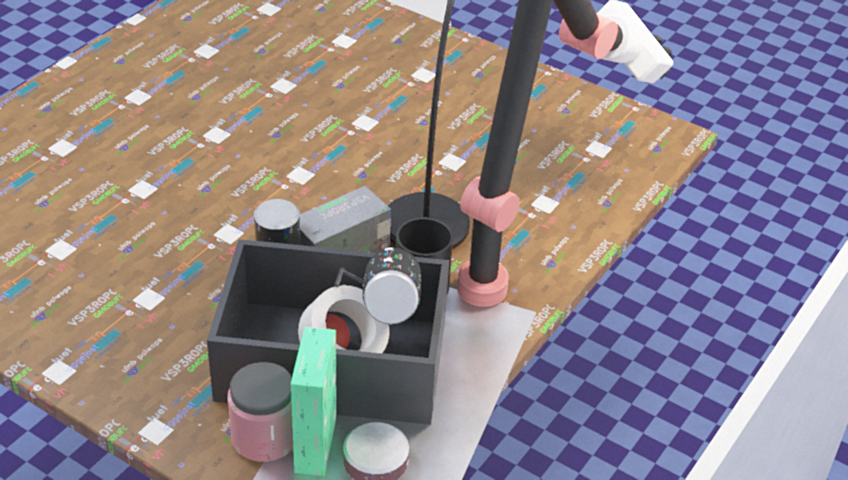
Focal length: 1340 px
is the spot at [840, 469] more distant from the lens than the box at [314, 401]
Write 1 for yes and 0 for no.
1
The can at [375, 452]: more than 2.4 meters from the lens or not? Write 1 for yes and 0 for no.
0
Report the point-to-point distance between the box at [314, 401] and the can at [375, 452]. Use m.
0.13 meters
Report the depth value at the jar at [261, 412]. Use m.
1.69 meters
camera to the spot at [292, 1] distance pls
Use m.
2.59 meters
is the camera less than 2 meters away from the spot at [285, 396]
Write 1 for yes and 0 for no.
1
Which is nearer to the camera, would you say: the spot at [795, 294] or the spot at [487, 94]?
the spot at [487, 94]
